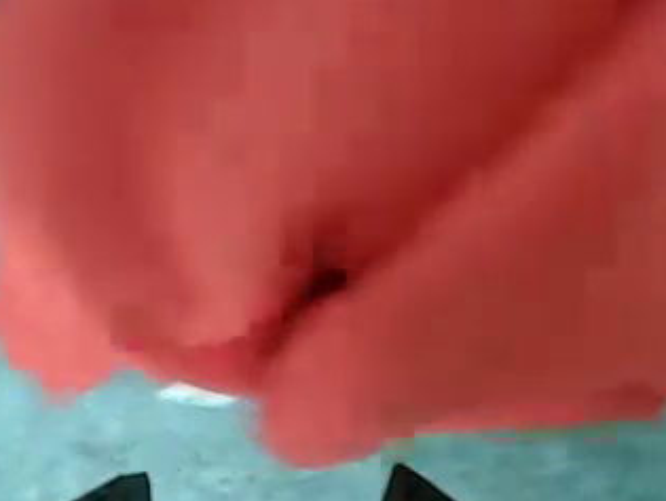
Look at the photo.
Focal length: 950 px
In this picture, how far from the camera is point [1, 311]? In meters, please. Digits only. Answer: 0.181
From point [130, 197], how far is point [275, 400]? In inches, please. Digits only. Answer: 2.0
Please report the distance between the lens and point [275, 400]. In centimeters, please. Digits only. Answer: 18.8
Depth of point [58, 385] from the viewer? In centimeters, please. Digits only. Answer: 18.8
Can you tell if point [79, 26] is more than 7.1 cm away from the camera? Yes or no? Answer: Yes.
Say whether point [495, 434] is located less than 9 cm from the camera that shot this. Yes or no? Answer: No.
